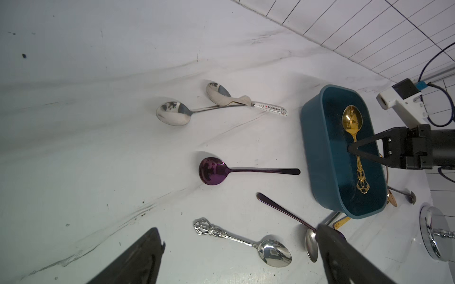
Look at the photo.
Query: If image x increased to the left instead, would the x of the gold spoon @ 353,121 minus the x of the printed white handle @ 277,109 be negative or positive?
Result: negative
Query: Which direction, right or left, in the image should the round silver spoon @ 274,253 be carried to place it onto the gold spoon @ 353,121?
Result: right
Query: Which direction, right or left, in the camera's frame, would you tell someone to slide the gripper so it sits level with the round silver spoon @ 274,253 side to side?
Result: right
